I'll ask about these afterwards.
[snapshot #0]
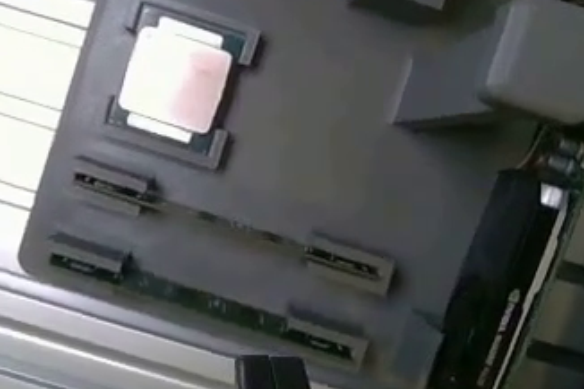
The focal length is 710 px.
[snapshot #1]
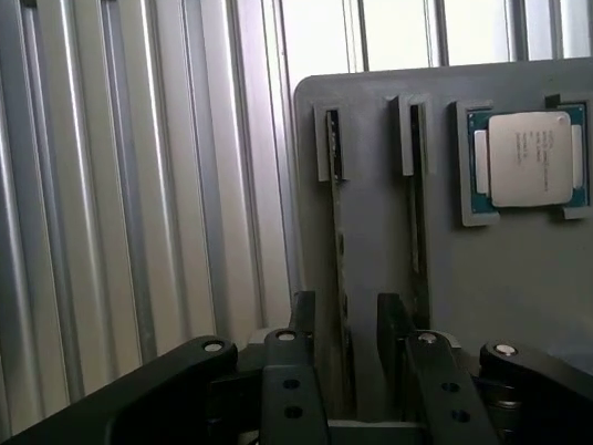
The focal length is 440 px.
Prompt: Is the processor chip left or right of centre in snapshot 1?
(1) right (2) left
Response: 1

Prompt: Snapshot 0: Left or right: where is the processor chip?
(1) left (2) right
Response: 1

